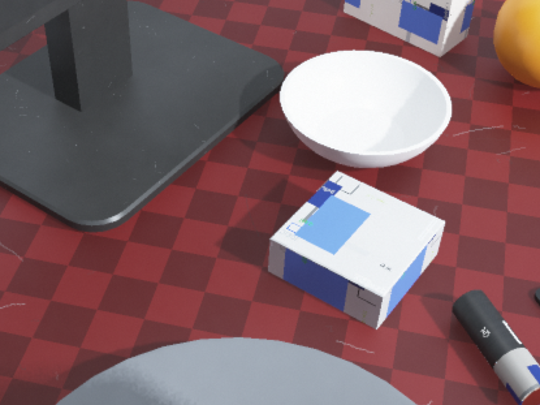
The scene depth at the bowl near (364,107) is 67.2 cm.
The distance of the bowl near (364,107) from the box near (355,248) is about 16.8 cm.
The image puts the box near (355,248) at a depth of 53.5 cm.
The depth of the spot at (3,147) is 61.5 cm.
